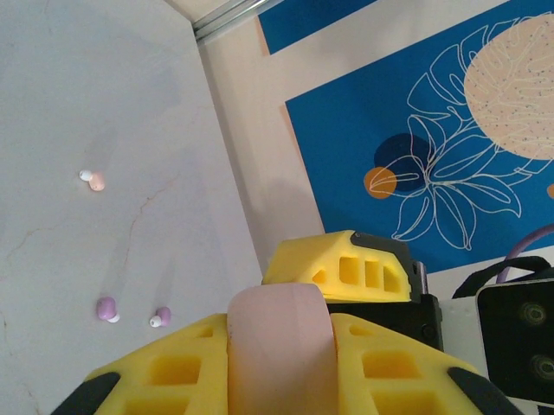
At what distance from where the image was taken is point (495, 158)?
1.933 ft

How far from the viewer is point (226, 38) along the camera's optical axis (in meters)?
0.78

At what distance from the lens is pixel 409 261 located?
15.0 centimetres

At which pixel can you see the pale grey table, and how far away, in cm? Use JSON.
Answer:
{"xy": [52, 104], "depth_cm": 35.5}

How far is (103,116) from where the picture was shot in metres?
0.41

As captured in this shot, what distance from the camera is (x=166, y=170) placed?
1.621ft

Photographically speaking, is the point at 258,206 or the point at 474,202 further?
the point at 258,206

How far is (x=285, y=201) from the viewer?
732mm

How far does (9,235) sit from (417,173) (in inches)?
23.93

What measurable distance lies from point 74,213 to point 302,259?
0.993ft

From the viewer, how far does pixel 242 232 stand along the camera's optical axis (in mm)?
647

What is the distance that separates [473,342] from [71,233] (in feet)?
1.12

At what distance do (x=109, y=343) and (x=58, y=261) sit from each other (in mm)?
94

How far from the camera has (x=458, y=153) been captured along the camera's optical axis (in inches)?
24.02

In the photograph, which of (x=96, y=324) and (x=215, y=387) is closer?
(x=215, y=387)

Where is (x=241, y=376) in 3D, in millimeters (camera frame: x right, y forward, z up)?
(-8, 70, -35)

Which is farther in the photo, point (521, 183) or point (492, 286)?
point (521, 183)

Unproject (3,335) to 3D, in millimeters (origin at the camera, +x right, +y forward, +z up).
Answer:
(-207, 254, -97)
